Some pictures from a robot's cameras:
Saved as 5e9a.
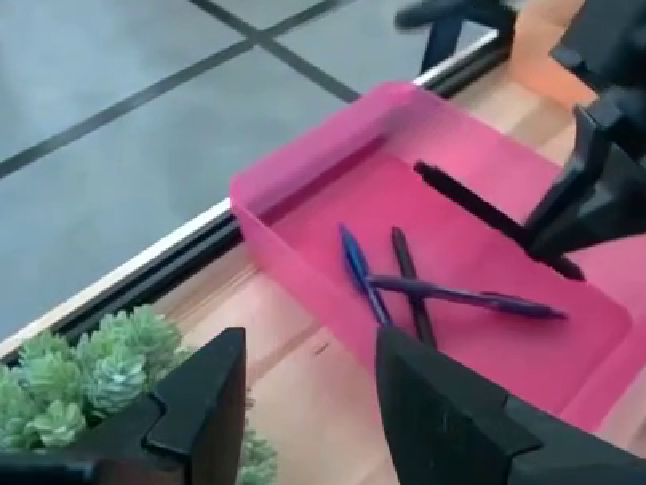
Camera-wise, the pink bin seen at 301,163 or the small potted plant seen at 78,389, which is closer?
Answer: The small potted plant.
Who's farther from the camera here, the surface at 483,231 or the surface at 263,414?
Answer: The surface at 483,231.
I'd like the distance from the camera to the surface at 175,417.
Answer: Roughly 2.6 in.
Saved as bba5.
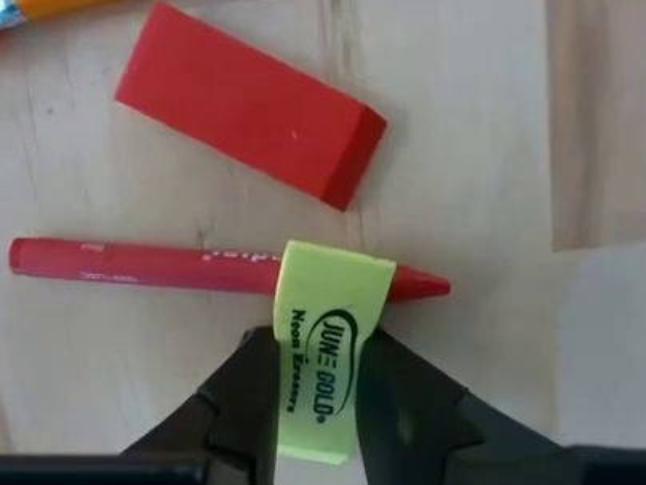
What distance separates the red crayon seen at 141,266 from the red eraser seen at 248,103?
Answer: Roughly 1.5 in.
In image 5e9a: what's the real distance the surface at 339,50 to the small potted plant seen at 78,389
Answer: Roughly 85.3 in.
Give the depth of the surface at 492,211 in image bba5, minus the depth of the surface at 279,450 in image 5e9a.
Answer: -7.9 in.
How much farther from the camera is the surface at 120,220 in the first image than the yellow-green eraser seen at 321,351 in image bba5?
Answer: 57.2 in.
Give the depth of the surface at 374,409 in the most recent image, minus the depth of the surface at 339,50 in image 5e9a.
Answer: -82.4 in.
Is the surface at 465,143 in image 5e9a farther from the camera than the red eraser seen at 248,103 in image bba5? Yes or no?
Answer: Yes.
